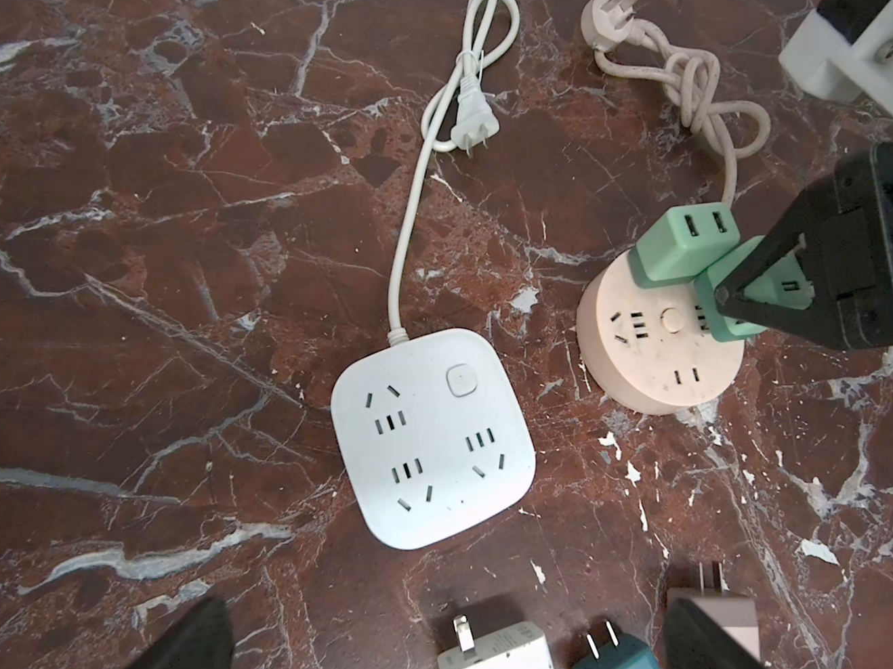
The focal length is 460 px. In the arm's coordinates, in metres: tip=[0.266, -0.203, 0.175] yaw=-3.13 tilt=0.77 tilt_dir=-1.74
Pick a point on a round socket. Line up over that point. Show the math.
Round socket: at (657, 365)
Spot straight below the gripper: (394, 558)
Offset right in the picture: about 0.151 m
Offset up in the picture: about 0.102 m
Picture right, in the arm's axes = (cos(yaw), sin(yaw)) = (cos(-3.13), sin(-3.13)) = (-1.000, -0.012)
Picture up, in the arm's axes = (-sin(yaw), cos(yaw)) = (0.012, -1.000)
Move = offset right * picture right + offset up * picture up = 0.151 * (-1.000, -0.012) + 0.102 * (0.012, -1.000) = (-0.150, -0.104) m
Target = tip + move = (0.266, -0.203) + (-0.150, -0.104) = (0.116, -0.307) m
Length of the move = sqrt((-0.150)^2 + (-0.104)^2) = 0.183 m
Already lined up (within 0.02 m)? 0.183 >= 0.02, so no
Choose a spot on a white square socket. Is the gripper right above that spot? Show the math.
White square socket: at (432, 435)
Spot straight below the gripper: (394, 558)
Offset right in the picture: about 0.016 m
Offset up in the picture: about 0.060 m
Picture right, in the arm's axes = (cos(yaw), sin(yaw)) = (cos(-3.13), sin(-3.13)) = (-1.000, -0.012)
Picture up, in the arm's axes = (-sin(yaw), cos(yaw)) = (0.012, -1.000)
Move = offset right * picture right + offset up * picture up = 0.016 * (-1.000, -0.012) + 0.060 * (0.012, -1.000) = (-0.015, -0.060) m
Target = tip + move = (0.266, -0.203) + (-0.015, -0.060) = (0.251, -0.263) m
Length of the move = sqrt((-0.015)^2 + (-0.060)^2) = 0.062 m
Lined up (within 0.02 m)? 0.062 >= 0.02, so no
